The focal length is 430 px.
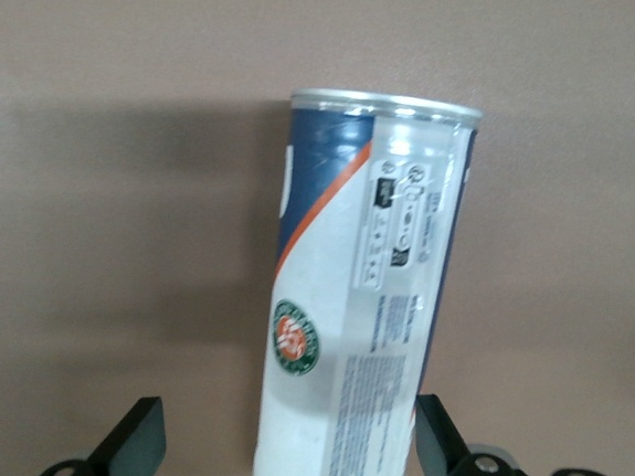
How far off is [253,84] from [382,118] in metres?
0.088

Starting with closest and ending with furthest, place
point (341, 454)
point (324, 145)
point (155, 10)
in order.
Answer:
point (324, 145)
point (341, 454)
point (155, 10)

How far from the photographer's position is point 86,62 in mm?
197

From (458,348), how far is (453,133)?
13.9 centimetres

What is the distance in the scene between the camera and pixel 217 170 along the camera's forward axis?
0.210m

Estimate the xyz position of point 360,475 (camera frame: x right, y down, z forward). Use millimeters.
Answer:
(17, 96, 170)

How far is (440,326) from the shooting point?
23.2 cm

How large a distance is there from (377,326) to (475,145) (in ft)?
0.357

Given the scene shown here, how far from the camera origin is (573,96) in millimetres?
201

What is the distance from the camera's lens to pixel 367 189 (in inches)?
5.54

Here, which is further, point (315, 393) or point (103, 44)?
point (103, 44)

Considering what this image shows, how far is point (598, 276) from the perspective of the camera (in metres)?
0.225

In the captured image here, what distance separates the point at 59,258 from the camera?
8.70 inches

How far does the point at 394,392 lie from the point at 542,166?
0.133 meters

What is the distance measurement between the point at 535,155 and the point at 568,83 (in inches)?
1.38

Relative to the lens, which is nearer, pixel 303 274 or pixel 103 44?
pixel 303 274

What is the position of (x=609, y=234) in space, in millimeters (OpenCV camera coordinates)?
(151, -2, 219)

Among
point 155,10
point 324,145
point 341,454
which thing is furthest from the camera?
point 155,10

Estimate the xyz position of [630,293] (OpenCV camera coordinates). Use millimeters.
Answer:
(168, 30, 227)

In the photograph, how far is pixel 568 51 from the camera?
0.196 meters

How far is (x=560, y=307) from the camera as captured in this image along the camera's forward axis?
0.229 m

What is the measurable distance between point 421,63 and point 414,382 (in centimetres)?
14.1
